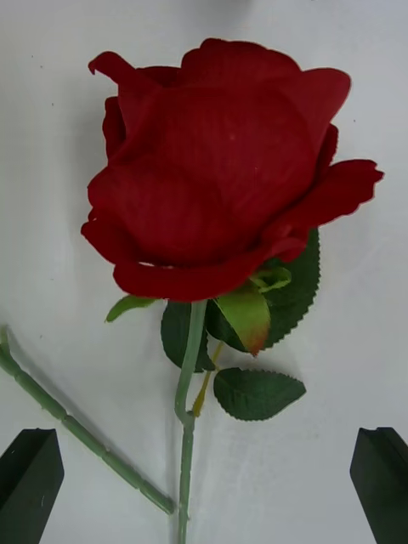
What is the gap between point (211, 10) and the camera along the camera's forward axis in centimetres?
12.1

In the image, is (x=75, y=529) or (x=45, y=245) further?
(x=75, y=529)

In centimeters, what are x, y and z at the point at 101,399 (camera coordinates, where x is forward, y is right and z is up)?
(17.0, -5.0, -6.5)

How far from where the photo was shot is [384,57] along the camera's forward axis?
0.130m

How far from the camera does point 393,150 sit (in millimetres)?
141

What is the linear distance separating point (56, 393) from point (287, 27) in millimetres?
190

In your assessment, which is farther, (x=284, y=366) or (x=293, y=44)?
(x=284, y=366)

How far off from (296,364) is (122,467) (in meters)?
0.112

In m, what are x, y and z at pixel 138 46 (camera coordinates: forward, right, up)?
(0.122, -0.023, 0.084)

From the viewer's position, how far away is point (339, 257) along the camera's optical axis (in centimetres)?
15.5

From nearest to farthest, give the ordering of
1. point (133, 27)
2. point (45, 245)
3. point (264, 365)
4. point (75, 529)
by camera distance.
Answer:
point (133, 27) < point (45, 245) < point (264, 365) < point (75, 529)

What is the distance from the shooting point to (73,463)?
182mm

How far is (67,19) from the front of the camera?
11.8 centimetres

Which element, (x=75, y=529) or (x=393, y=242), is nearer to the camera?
(x=393, y=242)

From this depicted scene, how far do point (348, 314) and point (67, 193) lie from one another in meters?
0.142

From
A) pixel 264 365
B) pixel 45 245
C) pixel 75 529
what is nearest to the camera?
pixel 45 245

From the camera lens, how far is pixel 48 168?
133mm

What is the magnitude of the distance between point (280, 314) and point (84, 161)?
10.7 cm

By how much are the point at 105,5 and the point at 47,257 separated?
9.8 cm

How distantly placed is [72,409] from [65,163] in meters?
0.120

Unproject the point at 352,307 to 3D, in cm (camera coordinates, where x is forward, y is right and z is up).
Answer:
(16.4, 7.5, -1.7)

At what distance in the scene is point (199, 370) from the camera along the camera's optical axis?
16.6 cm

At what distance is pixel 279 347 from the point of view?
0.551ft
